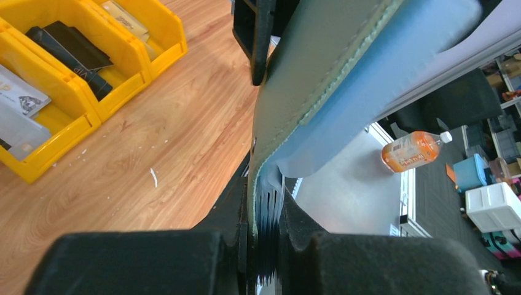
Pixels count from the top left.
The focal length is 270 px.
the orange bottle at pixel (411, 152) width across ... 11cm
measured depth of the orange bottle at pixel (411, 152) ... 83cm
